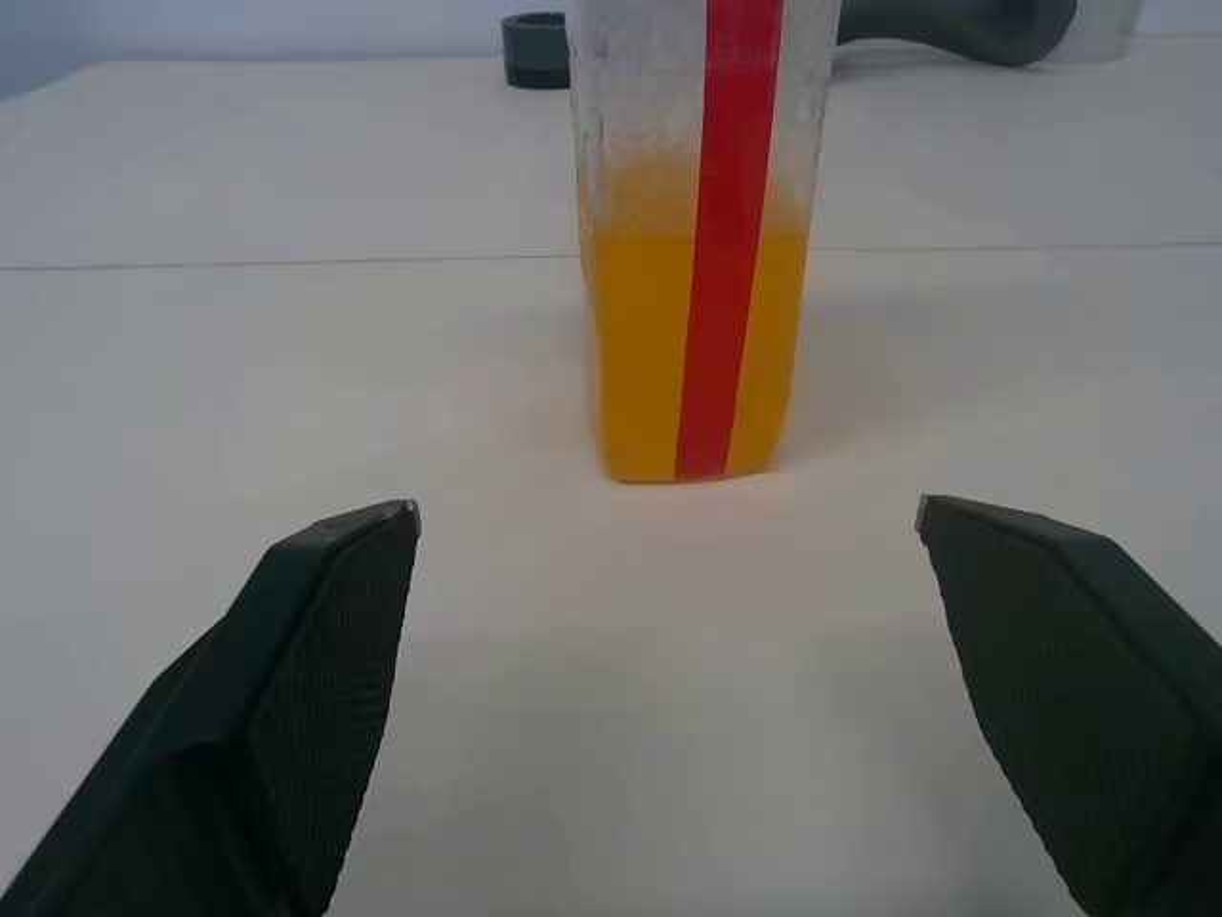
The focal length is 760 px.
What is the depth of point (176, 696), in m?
0.061
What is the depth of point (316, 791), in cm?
6.7
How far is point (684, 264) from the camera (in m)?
0.148
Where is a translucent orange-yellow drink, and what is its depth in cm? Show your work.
Pixel: (650, 325)
Opposite edges: (581, 241), (808, 241)
Apparent size = 808 - 581 = 227 px
Real size ≈ 4.5 cm
Distance = focal length * real size / apparent size = 760 * 4.5 / 227 = 15.1 cm
